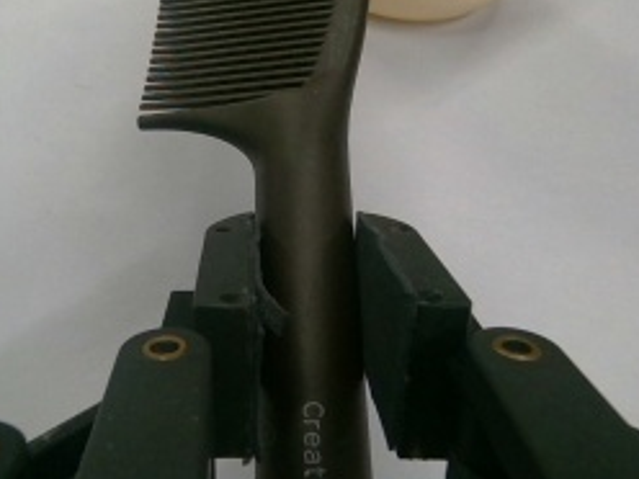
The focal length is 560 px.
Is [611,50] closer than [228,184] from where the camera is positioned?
No

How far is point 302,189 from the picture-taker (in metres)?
0.10

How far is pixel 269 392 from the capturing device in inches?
3.41

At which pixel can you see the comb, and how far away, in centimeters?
[289, 140], 9.7 centimeters

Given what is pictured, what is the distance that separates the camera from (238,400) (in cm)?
7.6

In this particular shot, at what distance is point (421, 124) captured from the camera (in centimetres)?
21.3

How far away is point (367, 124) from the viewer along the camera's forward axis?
208 mm

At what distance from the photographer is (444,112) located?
0.22 metres

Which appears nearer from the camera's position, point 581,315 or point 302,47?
point 302,47

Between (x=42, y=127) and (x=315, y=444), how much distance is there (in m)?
0.15

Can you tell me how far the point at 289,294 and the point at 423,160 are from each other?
0.12 m

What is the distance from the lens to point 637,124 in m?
0.23

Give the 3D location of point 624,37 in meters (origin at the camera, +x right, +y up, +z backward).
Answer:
(0.134, 0.090, -0.268)

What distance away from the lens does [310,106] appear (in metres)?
0.10

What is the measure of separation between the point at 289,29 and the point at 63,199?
9.6 centimetres

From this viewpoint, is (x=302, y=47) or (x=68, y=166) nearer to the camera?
(x=302, y=47)

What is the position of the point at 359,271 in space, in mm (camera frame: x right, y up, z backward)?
(6, -5, -96)

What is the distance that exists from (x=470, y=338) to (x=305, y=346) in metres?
0.03
